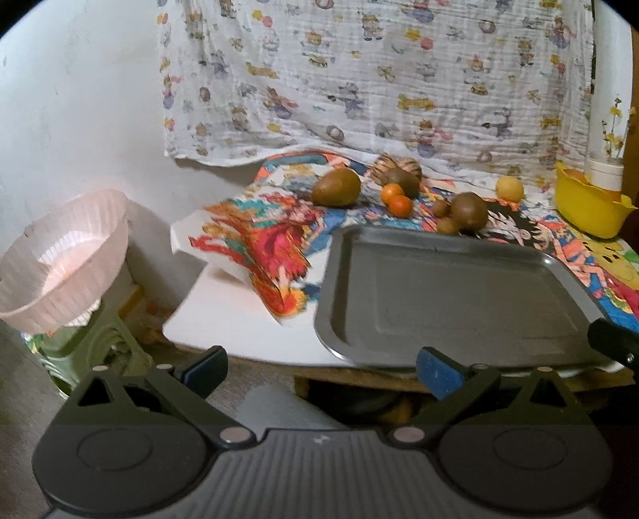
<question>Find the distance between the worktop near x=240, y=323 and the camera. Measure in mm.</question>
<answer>about 227mm</answer>
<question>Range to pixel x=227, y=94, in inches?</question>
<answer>about 20in</answer>
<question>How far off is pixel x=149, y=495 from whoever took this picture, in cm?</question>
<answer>about 3cm</answer>
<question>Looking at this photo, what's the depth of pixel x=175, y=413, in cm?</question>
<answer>about 7cm</answer>
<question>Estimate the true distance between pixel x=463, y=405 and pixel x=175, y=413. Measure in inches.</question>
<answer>about 3in</answer>
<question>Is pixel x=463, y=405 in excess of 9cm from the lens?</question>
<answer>nope</answer>
